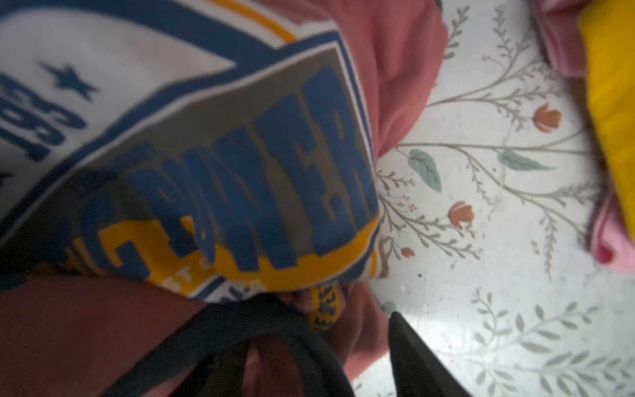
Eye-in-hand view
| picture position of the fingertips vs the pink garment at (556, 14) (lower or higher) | Lower. |
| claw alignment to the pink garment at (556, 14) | Right: 99 millimeters and up: 110 millimeters. |
